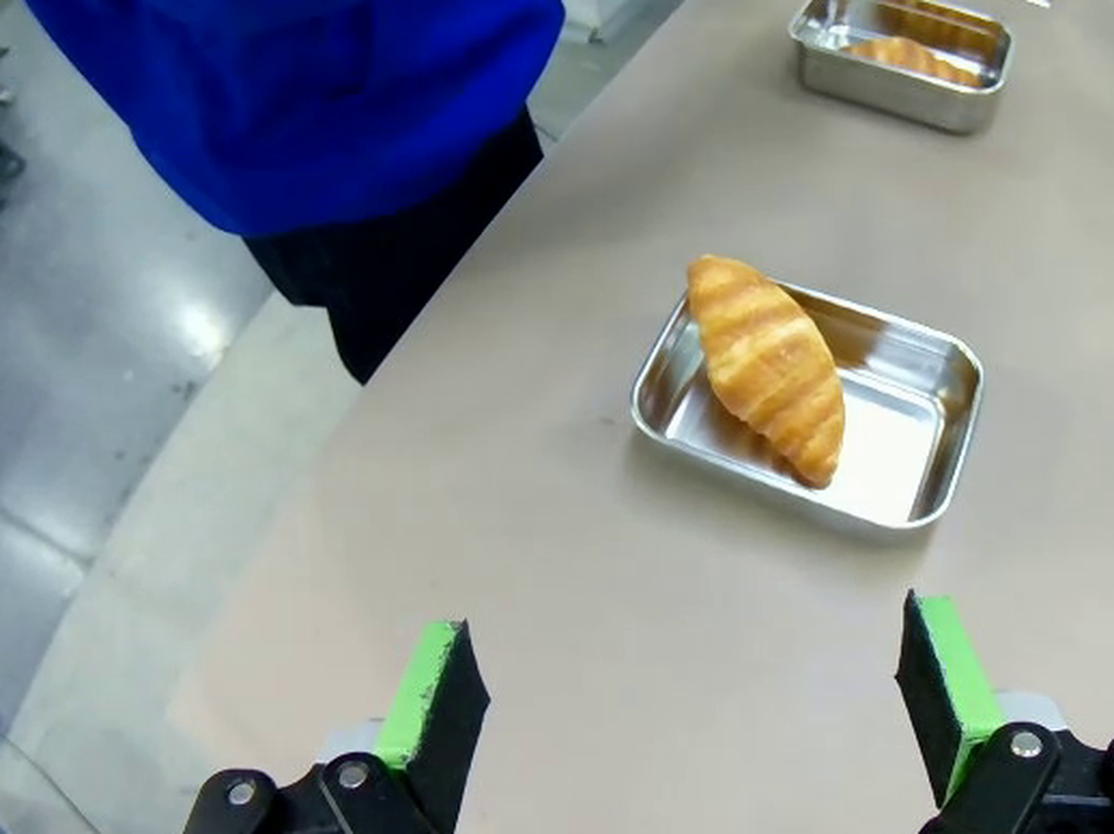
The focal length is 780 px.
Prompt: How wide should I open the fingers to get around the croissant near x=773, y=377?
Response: Best guess: 67 mm.

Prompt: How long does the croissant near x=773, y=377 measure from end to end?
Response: Best guess, 126 mm.

